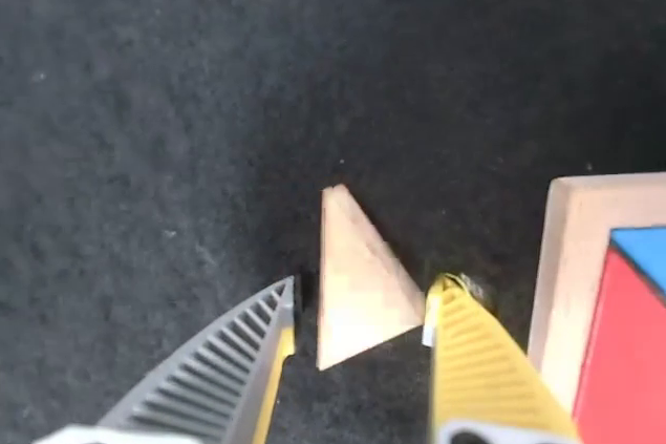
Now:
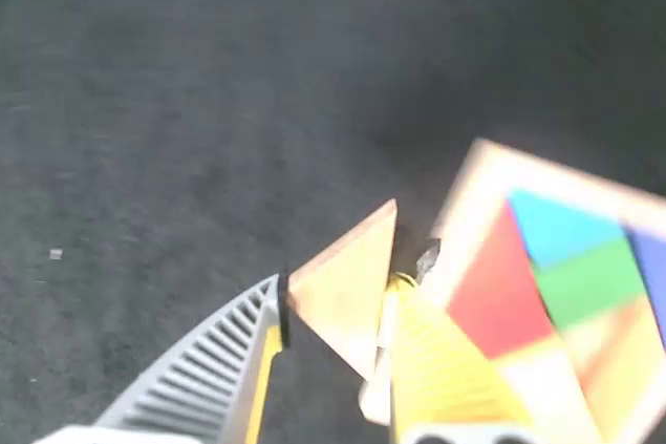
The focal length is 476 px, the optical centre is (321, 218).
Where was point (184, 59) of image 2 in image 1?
[87, 243]
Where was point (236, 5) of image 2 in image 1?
[118, 152]
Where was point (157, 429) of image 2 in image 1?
on the gripper
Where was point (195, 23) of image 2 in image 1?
[78, 195]
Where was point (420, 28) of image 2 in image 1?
[392, 75]
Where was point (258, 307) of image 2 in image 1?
on the gripper
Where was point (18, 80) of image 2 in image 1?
out of view
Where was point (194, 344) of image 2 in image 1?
on the gripper
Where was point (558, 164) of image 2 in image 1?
out of view
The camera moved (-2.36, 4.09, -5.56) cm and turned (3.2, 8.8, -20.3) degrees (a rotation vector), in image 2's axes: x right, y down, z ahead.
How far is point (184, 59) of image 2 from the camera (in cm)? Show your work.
In image 1: (87, 243)
Lens distortion: small
Without the rotation = (87, 243) rotated by (-3.2, -8.8, 20.3) degrees = (-9, 168)
Shift in x = -9 − 184 = -193 px
Pixels from centre = -9 − 321 = -330 px
Depth = (focal length × move right − pixels from centre × move ahead) / shift = (476 × (-2.36) − (-330) × (-5.56)) / (-193) = (-1123.36 − 1834.8) / (-193) = -2958.16 / (-193) = 15.3 cm
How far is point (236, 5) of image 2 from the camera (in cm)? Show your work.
In image 1: (118, 152)
Lens distortion: small
Without the rotation = (118, 152) rotated by (-3.2, -8.8, 20.3) degrees = (64, 90)
Shift in x = 64 − 236 = -172 px
Pixels from centre = 64 − 321 = -257 px
Depth = (focal length × move right − pixels from centre × move ahead) / shift = (476 × (-2.36) − (-257) × (-5.56)) / (-172) = (-1123.36 − 1428.92) / (-172) = -2552.28 / (-172) = 14.8 cm
